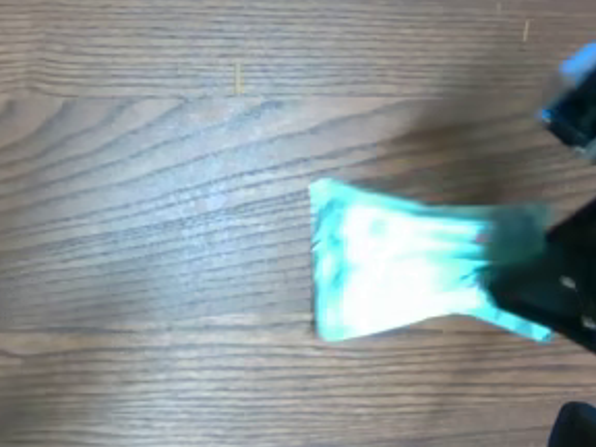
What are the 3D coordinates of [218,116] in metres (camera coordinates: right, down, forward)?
(-0.045, -0.059, 0.370)

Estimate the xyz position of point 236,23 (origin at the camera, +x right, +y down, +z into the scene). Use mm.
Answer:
(-35, -113, 375)

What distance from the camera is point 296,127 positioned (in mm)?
384

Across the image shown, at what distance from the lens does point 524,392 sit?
0.422 meters

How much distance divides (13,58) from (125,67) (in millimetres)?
60

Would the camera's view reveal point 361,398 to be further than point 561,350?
No

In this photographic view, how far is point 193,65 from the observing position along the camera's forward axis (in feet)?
1.202

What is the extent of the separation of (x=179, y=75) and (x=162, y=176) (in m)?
0.057

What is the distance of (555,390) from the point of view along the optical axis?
428mm

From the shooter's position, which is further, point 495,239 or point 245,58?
point 495,239

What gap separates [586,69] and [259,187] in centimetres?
16.5

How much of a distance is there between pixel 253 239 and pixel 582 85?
173mm

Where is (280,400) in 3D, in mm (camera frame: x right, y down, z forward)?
(-11, 96, 373)

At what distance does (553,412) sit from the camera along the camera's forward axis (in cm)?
42.7

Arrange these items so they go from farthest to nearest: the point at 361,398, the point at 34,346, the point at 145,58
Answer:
the point at 361,398 → the point at 145,58 → the point at 34,346

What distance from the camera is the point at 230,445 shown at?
363 millimetres

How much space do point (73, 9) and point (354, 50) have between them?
16.2 cm

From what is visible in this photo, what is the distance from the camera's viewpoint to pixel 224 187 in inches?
14.52

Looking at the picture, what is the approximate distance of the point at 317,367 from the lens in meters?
0.381

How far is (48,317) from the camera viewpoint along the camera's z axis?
0.335 m

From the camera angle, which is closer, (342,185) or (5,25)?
(5,25)

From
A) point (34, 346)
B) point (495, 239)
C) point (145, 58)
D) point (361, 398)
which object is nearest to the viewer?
point (34, 346)

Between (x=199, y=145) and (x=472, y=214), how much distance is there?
0.167 metres
